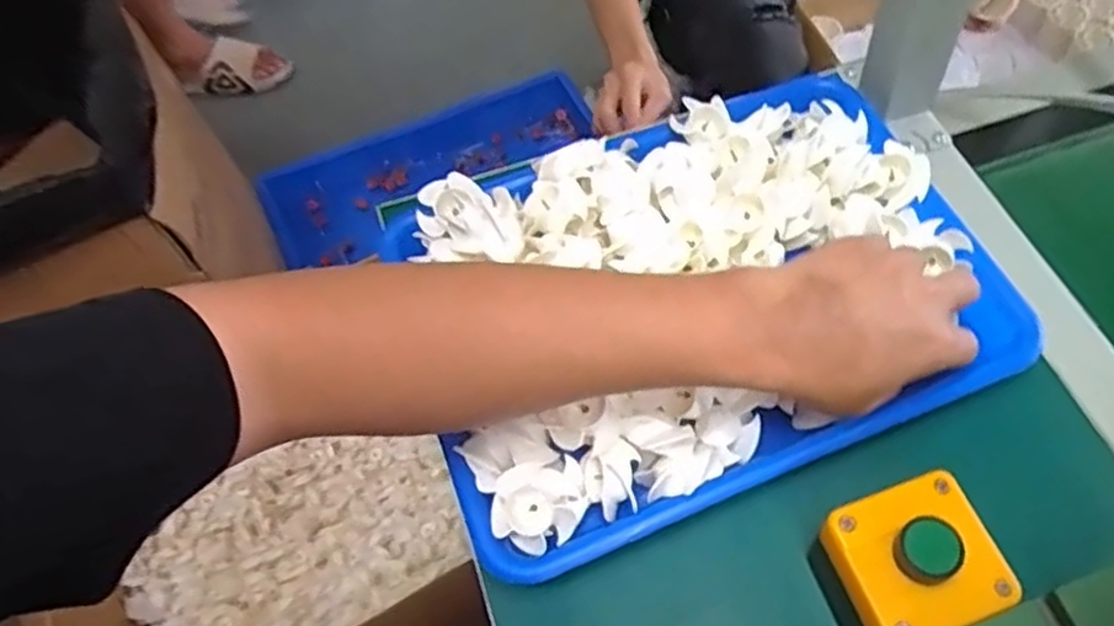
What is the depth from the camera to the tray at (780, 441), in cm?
45.1
